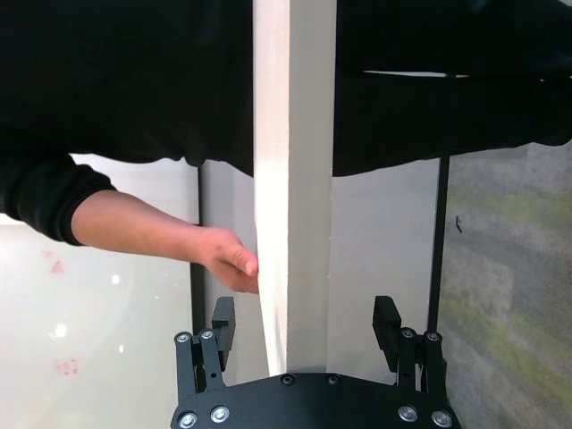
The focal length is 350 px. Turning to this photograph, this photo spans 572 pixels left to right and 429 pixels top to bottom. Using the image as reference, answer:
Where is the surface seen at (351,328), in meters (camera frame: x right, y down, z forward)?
(0.301, 0.475, 1.507)

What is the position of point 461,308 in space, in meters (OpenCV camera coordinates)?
(0.693, 0.350, 1.343)

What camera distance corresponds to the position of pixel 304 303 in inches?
5.20

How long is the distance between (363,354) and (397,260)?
0.440 meters

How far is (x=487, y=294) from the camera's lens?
1.194m

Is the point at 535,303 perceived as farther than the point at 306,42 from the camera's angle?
Yes

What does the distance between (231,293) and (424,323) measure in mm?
863

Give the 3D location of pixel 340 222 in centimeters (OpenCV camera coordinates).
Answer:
(24.1, 2.0, 143.1)

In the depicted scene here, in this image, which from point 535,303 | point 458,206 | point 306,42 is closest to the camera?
point 306,42

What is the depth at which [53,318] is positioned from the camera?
4.521 feet

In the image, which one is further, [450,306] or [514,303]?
[450,306]

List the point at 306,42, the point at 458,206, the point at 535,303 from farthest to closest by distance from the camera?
1. the point at 458,206
2. the point at 535,303
3. the point at 306,42

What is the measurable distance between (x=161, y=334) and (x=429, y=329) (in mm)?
1154

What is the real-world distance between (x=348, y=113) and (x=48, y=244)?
126.4cm

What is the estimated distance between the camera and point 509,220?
3.559ft

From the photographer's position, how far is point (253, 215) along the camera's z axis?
1388mm

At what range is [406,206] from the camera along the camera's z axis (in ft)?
4.758

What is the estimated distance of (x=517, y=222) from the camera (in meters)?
1.051

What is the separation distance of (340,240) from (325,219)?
1.337 metres

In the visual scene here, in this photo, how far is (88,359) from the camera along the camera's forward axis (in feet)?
4.657

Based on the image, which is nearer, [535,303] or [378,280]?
[535,303]

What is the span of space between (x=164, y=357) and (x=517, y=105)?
57.62 inches

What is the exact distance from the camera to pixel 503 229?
1112mm
